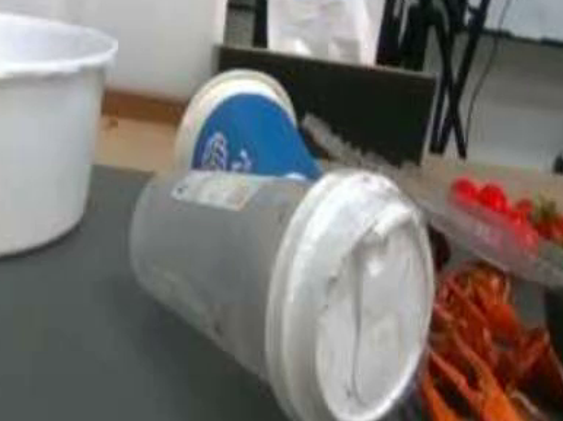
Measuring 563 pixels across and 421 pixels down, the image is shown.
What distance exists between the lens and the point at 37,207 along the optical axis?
41.9 cm

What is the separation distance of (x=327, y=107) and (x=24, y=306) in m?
0.448

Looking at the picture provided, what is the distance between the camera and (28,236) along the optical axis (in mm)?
420

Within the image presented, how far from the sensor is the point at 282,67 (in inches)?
29.12

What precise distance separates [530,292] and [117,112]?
48.1cm

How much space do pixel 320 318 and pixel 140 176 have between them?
363 millimetres

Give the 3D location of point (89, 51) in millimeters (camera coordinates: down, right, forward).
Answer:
(-88, -143, 518)

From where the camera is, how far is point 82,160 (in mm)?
451

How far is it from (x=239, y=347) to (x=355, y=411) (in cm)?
5.4

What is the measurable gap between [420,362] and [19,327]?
0.659ft

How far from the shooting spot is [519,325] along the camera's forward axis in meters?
0.425

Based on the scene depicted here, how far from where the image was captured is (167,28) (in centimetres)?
79.9

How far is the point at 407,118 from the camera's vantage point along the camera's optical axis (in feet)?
2.557

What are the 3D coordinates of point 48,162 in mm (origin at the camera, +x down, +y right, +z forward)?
(-22, -140, 413)

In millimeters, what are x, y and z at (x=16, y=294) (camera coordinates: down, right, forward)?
(36, -149, 381)

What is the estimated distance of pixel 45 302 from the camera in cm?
37.7

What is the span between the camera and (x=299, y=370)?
0.924 ft

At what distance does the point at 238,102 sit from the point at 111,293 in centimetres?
13.0
